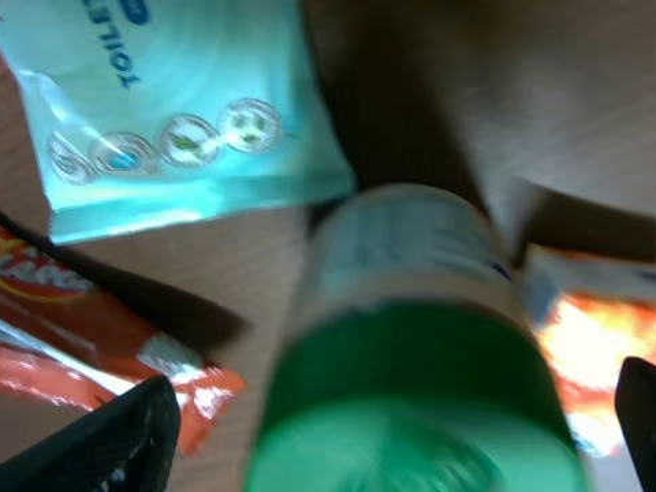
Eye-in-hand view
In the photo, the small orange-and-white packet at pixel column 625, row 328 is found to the right of the gripper.
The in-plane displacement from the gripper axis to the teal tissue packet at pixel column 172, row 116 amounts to 5.1 cm left and 5.5 cm up.
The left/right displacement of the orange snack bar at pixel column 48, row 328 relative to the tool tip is 11.0 cm left.
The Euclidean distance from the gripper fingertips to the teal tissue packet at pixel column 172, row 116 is 8.3 cm.
